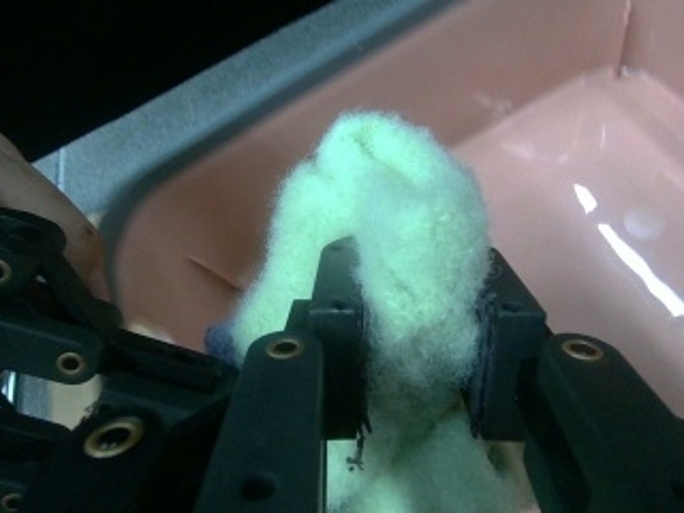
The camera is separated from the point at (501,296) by 79 mm.
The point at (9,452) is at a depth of 94 mm.
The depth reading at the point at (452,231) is 79 mm.
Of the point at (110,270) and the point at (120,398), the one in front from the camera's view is the point at (120,398).
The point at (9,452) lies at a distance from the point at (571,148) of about 236 mm.
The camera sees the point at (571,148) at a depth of 220 mm.
